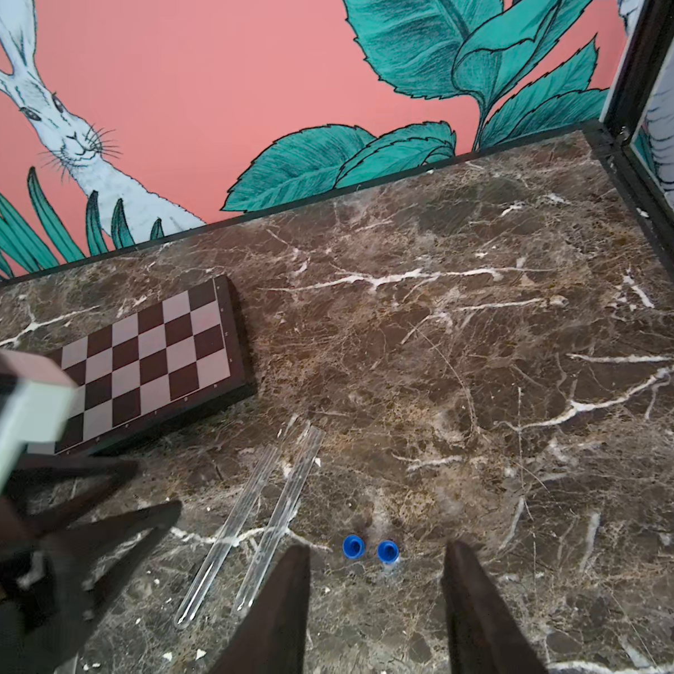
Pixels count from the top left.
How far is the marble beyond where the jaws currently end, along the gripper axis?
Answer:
Around 29.3 cm to go.
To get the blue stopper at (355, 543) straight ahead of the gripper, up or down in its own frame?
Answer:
You'd move down.
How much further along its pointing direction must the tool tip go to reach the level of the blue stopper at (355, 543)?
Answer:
Close to 14.5 cm.
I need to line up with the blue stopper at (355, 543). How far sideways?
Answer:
Just about 1.4 cm left.
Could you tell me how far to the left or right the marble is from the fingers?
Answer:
From here, 10.0 cm right.
